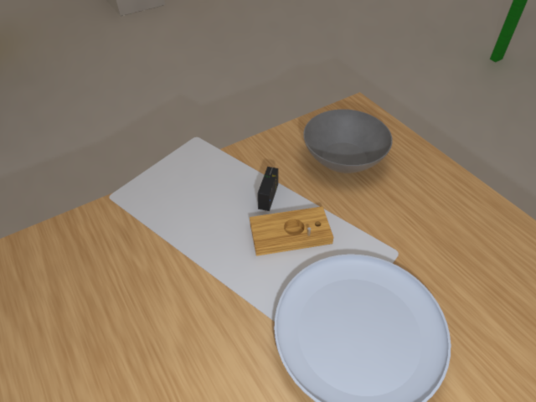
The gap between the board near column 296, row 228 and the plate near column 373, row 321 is 0.037m.
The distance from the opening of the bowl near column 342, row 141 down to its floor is 0.053m.
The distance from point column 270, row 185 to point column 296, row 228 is 0.084m.
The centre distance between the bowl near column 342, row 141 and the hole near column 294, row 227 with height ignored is 0.209m.
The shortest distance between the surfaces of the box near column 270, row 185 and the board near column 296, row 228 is 0.020m.
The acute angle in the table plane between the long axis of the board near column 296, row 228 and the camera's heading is 81°.
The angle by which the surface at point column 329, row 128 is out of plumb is 38°.
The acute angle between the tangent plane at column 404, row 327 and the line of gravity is 90°.
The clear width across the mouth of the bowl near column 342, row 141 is 0.158m.
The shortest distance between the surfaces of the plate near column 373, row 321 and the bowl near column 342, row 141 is 0.161m.
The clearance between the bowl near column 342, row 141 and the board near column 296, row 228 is 0.075m.
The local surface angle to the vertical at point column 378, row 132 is 30°.
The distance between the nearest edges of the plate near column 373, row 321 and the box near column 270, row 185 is 0.137m.
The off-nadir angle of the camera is 42°.
